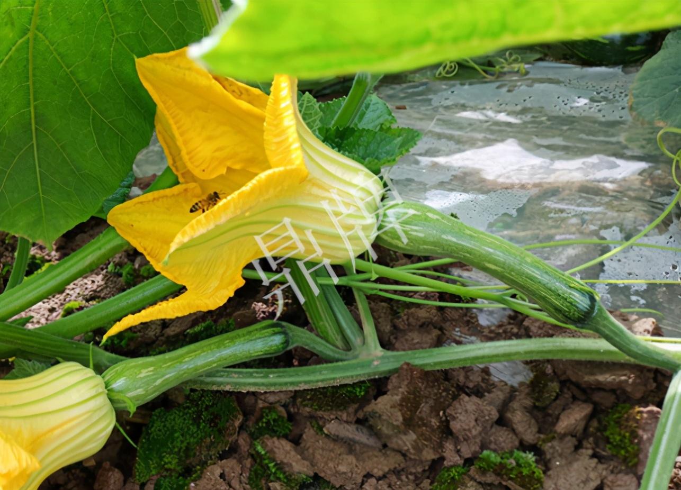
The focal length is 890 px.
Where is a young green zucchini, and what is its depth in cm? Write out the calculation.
Location: (190, 363)
Opposite edges: (108, 390), (285, 331)
Span in the image = sqrt((285 - 108)^2 + (390 - 331)^2) = 187 px
Real span: about 9.5 cm
Depth = focal length * real span / span in the image = 890 * 9.5 / 187 = 45.2 cm
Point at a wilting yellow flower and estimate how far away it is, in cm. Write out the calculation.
Location: (244, 184)
Opposite edges: (170, 166), (374, 227)
Span in the image = sqrt((374 - 170)^2 + (227 - 166)^2) = 213 px
Real span: about 9.0 cm
Depth = focal length * real span / span in the image = 890 * 9.0 / 213 = 37.6 cm
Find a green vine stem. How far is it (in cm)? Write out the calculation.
Location: (413, 358)
Opposite edges: (188, 385), (635, 361)
Span in the image = sqrt((635 - 188)^2 + (385 - 361)^2) = 448 px
Real span: about 24.0 cm
Depth = focal length * real span / span in the image = 890 * 24.0 / 448 = 47.7 cm
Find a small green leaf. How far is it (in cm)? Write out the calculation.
Location: (371, 144)
Opposite edges: (322, 139), (412, 146)
Span in the image = sqrt((412 - 322)^2 + (146 - 139)^2) = 90 px
Real span: about 4.2 cm
Depth = focal length * real span / span in the image = 890 * 4.2 / 90 = 41.5 cm
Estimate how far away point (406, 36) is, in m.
0.216
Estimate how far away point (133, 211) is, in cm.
39.9
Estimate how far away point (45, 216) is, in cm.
48.1
